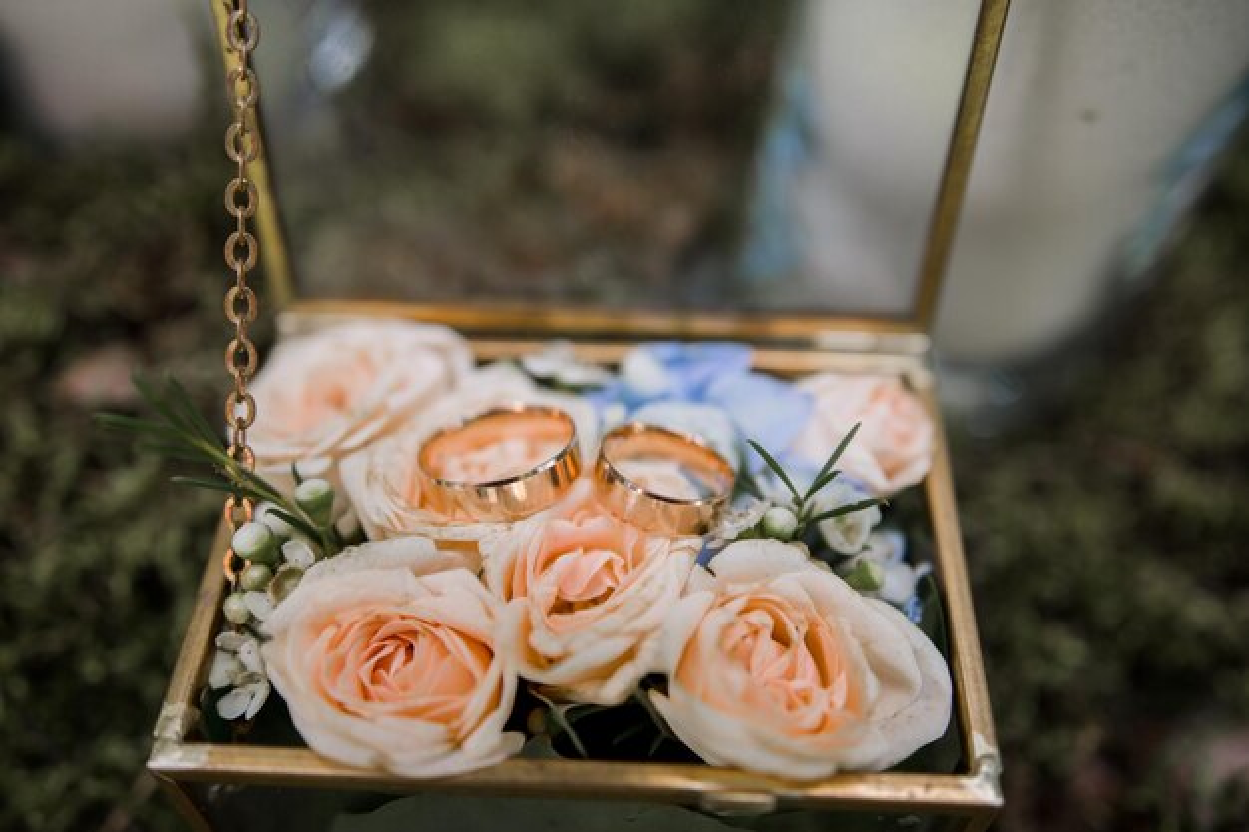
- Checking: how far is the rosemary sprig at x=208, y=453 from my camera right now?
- The rosemary sprig at x=208, y=453 lies at roughly 21.3 centimeters from the camera.
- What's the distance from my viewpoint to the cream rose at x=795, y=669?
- Seen from the camera, the cream rose at x=795, y=669 lies at a depth of 19.5 centimeters.
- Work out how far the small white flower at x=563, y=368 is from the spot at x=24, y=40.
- The 3D distance between the small white flower at x=563, y=368 and the spot at x=24, y=40 comes to 13.1 centimeters.
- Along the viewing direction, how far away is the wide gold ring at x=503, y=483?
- The z-distance from the camera to the wide gold ring at x=503, y=483 is 21.1 centimeters.
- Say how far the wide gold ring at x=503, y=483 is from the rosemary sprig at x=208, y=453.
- The distance of the wide gold ring at x=503, y=483 from the rosemary sprig at x=208, y=453 is about 3.9 centimeters.
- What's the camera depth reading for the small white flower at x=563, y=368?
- In this image, the depth of the small white flower at x=563, y=368 is roughly 24.5 centimeters.
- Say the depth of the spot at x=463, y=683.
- The spot at x=463, y=683 has a depth from the camera of 19.5 centimeters.
